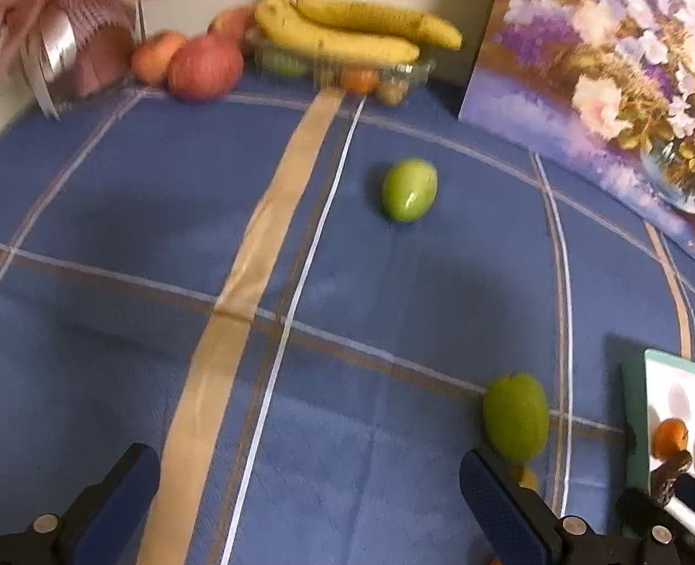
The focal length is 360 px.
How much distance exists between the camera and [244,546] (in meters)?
0.134

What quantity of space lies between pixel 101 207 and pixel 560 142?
44.9 cm

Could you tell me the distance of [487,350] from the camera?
213 mm

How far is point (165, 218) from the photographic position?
224mm

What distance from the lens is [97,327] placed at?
0.176m

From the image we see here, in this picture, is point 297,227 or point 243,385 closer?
point 243,385

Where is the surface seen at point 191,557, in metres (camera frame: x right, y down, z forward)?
(-0.073, 0.131, 0.125)

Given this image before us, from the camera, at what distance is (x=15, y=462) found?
4.80 inches

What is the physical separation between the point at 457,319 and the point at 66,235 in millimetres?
280

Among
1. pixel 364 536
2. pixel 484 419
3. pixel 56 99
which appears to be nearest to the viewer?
pixel 364 536

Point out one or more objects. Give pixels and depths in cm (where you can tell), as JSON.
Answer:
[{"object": "pink bouquet", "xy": [42, 2]}, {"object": "flower painting", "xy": [643, 73]}, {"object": "green fruit", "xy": [516, 416], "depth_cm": 16.3}]

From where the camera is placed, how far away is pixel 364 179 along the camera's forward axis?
0.269m

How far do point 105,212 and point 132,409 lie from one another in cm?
15.1

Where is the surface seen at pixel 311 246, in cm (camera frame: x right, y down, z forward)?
(-2.2, -2.3, 22.9)

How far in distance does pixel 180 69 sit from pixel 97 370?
273 mm

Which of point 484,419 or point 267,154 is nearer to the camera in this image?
point 484,419

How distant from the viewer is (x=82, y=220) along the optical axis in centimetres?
21.4

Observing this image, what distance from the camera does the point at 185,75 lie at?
273 millimetres
